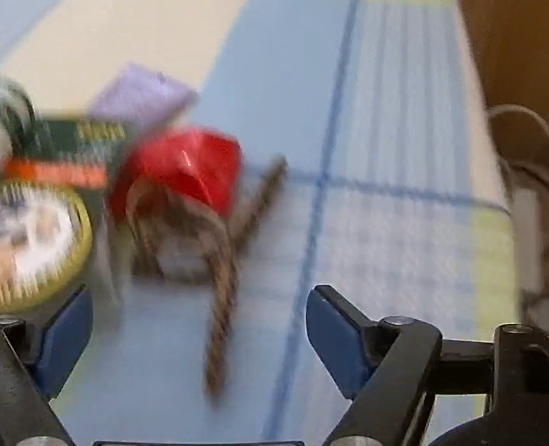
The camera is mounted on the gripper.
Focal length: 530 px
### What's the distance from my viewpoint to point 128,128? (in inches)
9.1 inches

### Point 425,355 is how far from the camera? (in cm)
8.6 centimetres

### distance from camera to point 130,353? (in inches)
7.9 inches

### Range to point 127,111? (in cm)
26.1 centimetres

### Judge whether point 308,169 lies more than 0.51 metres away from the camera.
no

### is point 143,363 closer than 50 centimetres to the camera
yes

